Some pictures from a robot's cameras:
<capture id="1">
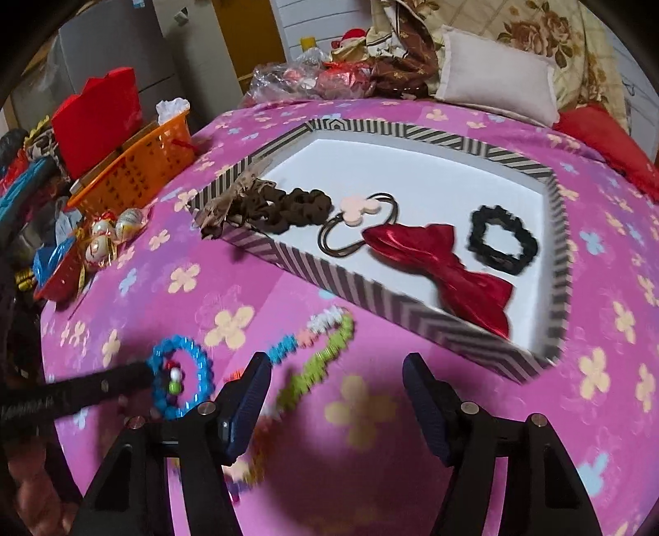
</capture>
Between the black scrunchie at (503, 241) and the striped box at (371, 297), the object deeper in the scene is the black scrunchie.
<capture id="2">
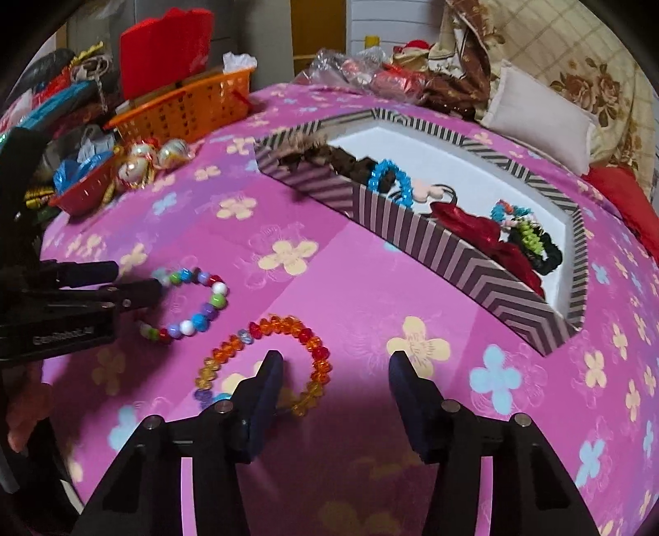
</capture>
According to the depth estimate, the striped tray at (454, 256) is 0.144 meters from the camera.
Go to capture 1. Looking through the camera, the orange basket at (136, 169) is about 0.327 meters away.
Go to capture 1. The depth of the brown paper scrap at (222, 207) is 0.168 meters.
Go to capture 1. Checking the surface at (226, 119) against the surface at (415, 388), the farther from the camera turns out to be the surface at (226, 119).
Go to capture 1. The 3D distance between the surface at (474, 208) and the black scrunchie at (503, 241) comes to 0.045 meters.
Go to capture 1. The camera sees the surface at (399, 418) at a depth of 0.119 meters.
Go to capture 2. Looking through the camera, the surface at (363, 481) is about 0.095 meters away.
